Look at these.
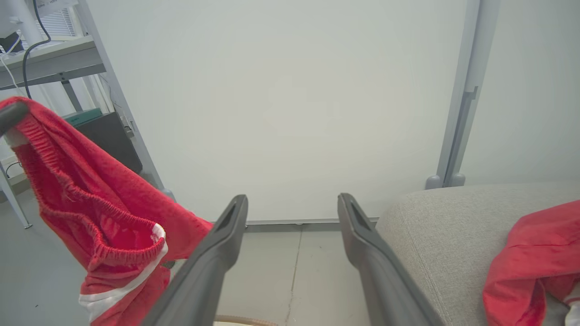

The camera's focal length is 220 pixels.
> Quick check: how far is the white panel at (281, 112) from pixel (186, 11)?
around 349 mm
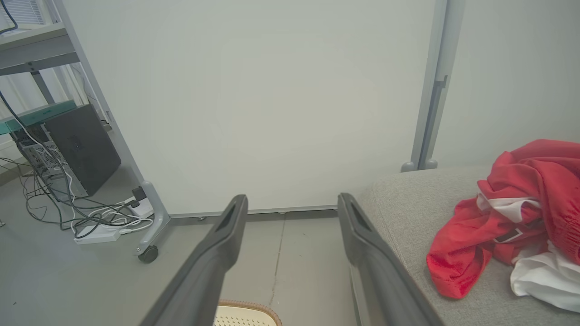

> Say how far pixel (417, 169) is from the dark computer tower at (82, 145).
around 1814 mm
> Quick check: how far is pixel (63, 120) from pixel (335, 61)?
around 1524 mm
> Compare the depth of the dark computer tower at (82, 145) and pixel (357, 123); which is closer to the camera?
pixel (357, 123)
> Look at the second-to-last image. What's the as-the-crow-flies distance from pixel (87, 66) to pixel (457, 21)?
around 1180 mm
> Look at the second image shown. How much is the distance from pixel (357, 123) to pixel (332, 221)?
around 400 mm
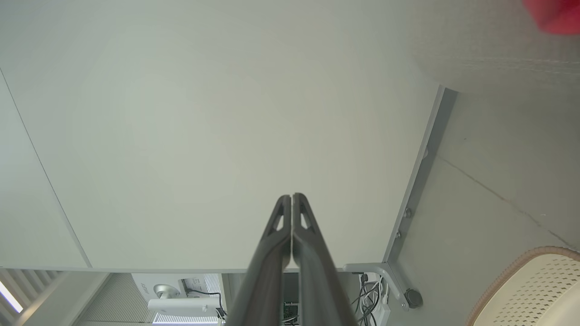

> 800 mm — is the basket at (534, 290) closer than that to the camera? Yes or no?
yes
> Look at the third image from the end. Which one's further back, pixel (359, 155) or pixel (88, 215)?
pixel (359, 155)
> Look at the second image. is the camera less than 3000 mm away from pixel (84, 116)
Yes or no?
yes
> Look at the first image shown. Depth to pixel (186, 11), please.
around 549 mm
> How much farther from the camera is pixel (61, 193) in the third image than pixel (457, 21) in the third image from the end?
143 mm
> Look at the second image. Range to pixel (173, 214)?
around 918 mm
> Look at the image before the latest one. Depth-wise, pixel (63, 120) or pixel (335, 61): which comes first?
pixel (335, 61)
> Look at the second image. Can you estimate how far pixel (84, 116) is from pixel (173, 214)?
around 1125 mm
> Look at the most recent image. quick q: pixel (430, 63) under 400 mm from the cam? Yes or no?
yes
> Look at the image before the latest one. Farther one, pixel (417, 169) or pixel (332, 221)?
pixel (332, 221)
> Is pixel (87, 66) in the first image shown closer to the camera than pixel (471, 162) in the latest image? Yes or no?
no
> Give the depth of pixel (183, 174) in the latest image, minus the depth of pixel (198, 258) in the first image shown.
608 mm
